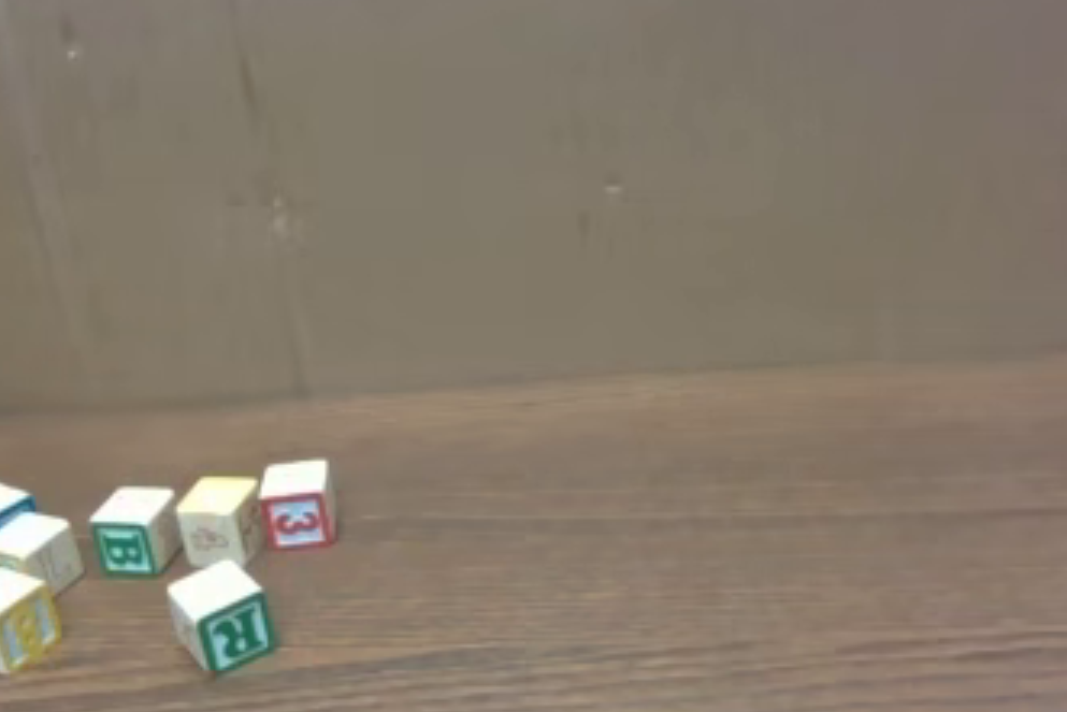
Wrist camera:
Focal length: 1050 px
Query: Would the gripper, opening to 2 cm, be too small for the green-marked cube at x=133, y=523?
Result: yes
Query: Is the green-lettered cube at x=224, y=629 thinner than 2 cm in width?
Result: no
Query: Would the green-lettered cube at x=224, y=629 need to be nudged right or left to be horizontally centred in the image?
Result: right
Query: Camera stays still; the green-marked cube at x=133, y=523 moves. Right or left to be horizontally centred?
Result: right
